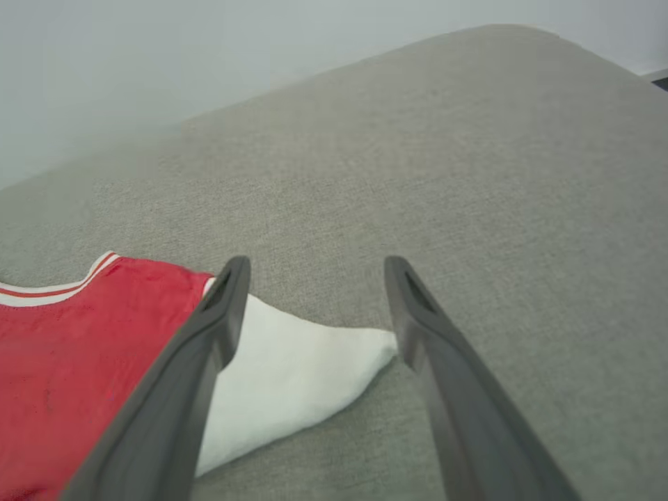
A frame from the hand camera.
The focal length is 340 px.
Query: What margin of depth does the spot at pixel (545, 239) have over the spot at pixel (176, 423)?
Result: Relative to the spot at pixel (176, 423), the spot at pixel (545, 239) is further back by 5.2 inches.
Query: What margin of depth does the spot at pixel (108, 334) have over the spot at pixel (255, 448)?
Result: Relative to the spot at pixel (255, 448), the spot at pixel (108, 334) is further back by 1.5 inches.
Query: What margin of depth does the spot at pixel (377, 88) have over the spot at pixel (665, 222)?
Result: Relative to the spot at pixel (665, 222), the spot at pixel (377, 88) is further back by 5.6 inches.
